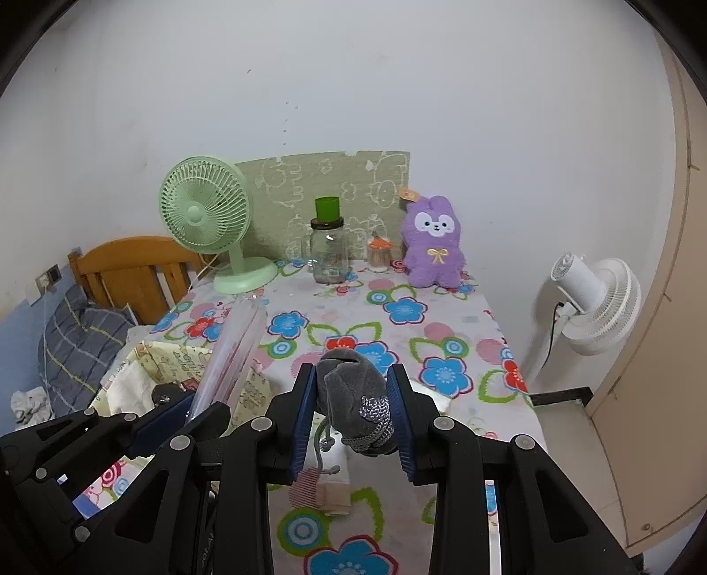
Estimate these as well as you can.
So how far away from us is the spot at <478, 332> in this picture?
=> 439 millimeters
I'm wondering how far the spot at <391, 273> is from the spot at <411, 93>.
=> 441 millimeters
Is the spot at <319, 178> farther from the camera than the spot at <361, 257>?
=> no
Estimate, in the real 3D scene, the distance from the spot at <319, 178> to the spot at <361, 257>.
=> 234 millimeters
Is the separation between the spot at <391, 273> and the camera under 1000 millimeters?
=> yes
